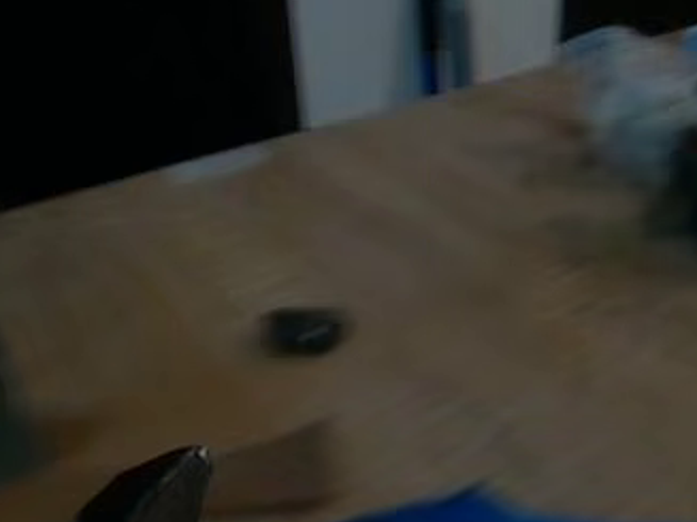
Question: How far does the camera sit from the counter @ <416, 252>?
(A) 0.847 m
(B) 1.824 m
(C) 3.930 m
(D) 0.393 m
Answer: D

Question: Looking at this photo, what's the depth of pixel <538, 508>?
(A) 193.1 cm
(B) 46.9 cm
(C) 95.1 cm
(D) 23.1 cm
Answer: D

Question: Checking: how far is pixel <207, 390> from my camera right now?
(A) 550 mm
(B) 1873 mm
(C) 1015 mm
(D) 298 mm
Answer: D

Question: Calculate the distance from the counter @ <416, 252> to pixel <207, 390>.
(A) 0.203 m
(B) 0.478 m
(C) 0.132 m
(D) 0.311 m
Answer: C

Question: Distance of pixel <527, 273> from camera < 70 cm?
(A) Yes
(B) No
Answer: A

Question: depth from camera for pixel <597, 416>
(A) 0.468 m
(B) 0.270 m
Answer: B

